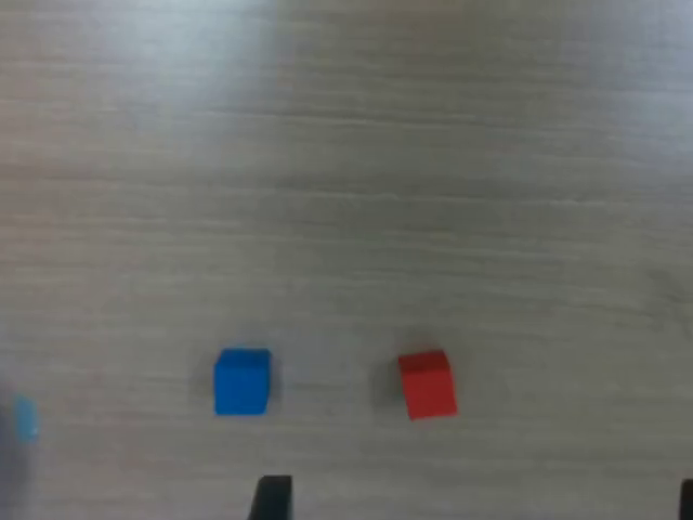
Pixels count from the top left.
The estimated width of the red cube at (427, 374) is 25 mm.
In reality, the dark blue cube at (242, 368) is 26 mm wide.
